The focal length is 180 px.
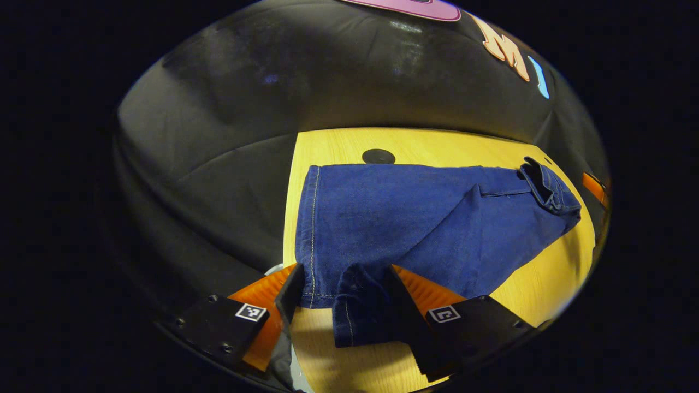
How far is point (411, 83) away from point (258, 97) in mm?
297

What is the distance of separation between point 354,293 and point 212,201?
0.45 metres

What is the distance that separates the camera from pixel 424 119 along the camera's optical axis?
0.35 m

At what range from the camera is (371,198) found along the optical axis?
206 millimetres

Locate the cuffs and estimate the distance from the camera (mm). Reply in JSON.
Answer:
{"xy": [333, 295], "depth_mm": 126}

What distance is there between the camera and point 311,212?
0.19 meters

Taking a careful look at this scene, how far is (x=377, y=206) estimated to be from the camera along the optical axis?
7.74 inches

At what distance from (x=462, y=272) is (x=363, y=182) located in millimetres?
172

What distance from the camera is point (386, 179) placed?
0.763ft

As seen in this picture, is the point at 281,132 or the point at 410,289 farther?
the point at 281,132

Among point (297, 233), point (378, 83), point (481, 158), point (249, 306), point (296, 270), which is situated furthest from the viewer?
point (481, 158)

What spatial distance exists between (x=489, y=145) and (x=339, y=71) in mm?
465

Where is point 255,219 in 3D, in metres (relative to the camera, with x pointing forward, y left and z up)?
(0.465, 0.278, -0.068)

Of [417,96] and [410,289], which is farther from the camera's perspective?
[417,96]

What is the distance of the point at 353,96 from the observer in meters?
0.29

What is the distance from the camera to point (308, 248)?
0.16 meters

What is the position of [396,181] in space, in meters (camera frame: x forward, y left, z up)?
(0.229, -0.064, 0.028)

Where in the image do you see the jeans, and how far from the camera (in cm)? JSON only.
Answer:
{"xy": [415, 219], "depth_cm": 18.3}

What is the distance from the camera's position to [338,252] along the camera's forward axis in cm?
15.3
